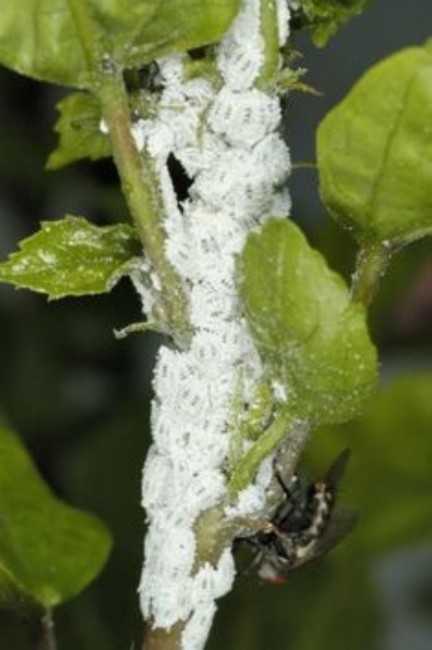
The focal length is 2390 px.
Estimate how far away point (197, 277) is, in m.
0.146
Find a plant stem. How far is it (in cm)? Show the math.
Pixel: (142, 201)
Edge pixels: (107, 74), (185, 345)
Apparent size = sqrt((185 - 107)^2 + (345 - 74)^2) = 282 px
True size ≈ 1.7 cm
Depth = focal length * true size / apparent size = 2390 * 1.7 / 282 = 14.4 cm
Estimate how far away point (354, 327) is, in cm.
13.8
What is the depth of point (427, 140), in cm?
13.8
